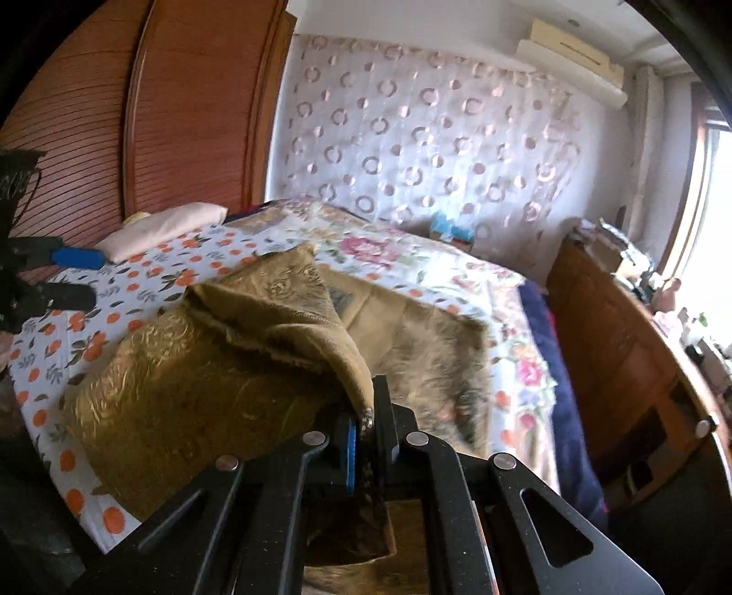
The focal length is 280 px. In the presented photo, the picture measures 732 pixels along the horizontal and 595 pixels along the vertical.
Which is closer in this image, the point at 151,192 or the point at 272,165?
the point at 151,192

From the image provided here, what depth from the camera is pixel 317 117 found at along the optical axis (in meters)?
1.78

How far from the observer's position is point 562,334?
154.3 centimetres

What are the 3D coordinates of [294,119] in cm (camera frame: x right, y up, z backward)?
(-55.6, 152.9, -183.0)

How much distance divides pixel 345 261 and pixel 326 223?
0.38 meters

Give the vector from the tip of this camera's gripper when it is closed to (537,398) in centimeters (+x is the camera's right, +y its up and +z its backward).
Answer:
(51.6, -21.8, -59.2)

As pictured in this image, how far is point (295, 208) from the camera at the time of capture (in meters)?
1.44

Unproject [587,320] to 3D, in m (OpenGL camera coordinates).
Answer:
(1.306, -0.036, -1.314)

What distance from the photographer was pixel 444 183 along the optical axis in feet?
6.05

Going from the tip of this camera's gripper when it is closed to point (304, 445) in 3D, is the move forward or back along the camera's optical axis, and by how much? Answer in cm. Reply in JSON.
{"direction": "back", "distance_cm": 5.0}

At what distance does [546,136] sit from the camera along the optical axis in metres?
1.40

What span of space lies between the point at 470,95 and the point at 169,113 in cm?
178.6

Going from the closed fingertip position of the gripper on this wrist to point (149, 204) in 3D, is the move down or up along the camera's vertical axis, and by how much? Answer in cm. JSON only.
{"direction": "up", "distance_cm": 40.9}

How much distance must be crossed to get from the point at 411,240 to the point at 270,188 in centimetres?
145.7

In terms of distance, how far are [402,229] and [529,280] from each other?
41.16 inches

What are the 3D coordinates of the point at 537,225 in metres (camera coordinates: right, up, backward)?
(1.275, 0.656, -1.773)

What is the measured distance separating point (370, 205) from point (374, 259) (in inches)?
40.35

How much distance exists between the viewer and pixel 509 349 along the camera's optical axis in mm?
899

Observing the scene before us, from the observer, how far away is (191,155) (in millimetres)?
808

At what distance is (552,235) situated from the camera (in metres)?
1.77

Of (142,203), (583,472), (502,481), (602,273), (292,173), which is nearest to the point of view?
(502,481)

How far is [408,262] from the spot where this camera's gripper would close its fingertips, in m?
1.19

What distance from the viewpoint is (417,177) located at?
1869 millimetres

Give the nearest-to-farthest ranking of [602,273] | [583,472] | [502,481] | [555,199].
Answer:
[502,481] → [583,472] → [602,273] → [555,199]

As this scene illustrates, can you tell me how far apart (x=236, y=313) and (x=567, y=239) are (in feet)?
7.43

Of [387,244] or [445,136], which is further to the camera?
[445,136]

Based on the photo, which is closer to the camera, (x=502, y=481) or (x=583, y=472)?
(x=502, y=481)
